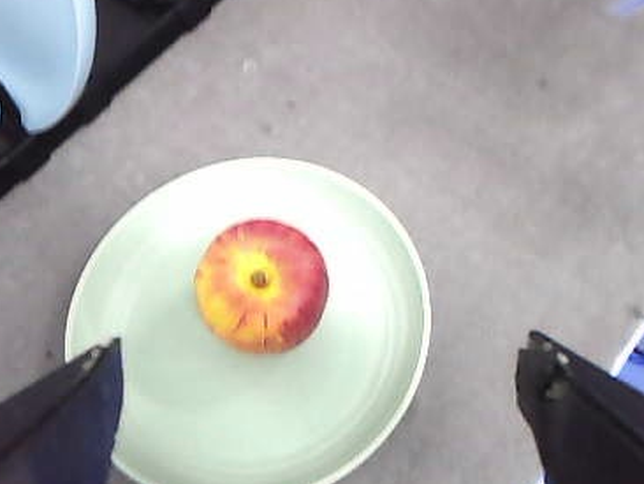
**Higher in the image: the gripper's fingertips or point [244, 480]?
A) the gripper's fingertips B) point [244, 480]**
A) the gripper's fingertips

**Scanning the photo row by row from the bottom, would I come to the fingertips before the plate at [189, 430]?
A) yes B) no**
B) no

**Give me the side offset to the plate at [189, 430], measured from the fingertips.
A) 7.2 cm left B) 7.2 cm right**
A) 7.2 cm left

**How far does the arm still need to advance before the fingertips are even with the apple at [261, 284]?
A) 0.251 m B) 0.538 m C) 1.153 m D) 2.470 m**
A) 0.251 m

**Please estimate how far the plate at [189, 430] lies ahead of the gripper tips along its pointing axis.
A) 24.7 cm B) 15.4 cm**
A) 24.7 cm

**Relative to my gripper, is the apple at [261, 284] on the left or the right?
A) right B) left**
B) left

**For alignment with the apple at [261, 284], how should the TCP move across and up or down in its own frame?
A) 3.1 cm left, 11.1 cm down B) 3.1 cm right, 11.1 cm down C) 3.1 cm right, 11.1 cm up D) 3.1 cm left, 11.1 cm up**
A) 3.1 cm left, 11.1 cm down

